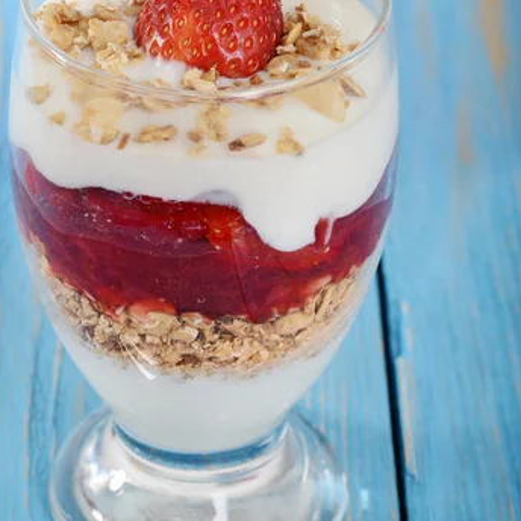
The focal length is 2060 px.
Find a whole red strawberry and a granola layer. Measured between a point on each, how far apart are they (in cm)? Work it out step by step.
Whole red strawberry: at (218, 5), depth ≈ 42.4 cm
Granola layer: at (209, 335), depth ≈ 42.1 cm
Gap across the image ≈ 6.8 cm
Depth gap = 42.4 - 42.1 = 0.3 cm
Distance = sqrt(gap across the image^2 + depth gap^2) = sqrt(6.8^2 + 0.3^2) = 6.8 cm
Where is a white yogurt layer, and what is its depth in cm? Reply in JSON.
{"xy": [221, 168], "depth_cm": 39.9}
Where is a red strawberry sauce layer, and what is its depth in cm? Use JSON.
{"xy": [185, 247], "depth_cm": 40.5}
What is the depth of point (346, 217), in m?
0.421
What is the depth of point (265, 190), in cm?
40.3
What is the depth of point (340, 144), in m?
0.412
